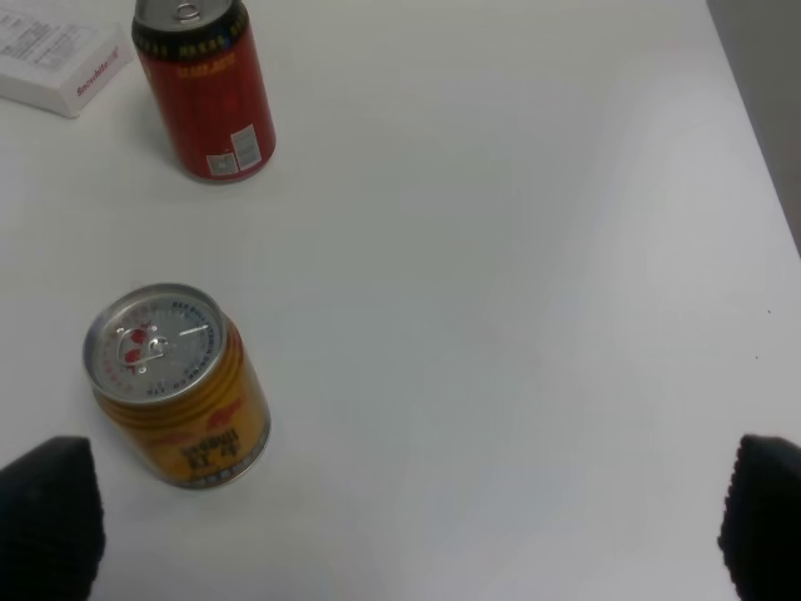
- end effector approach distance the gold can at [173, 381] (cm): 16.5
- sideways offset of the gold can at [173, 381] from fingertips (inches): left: 3.6
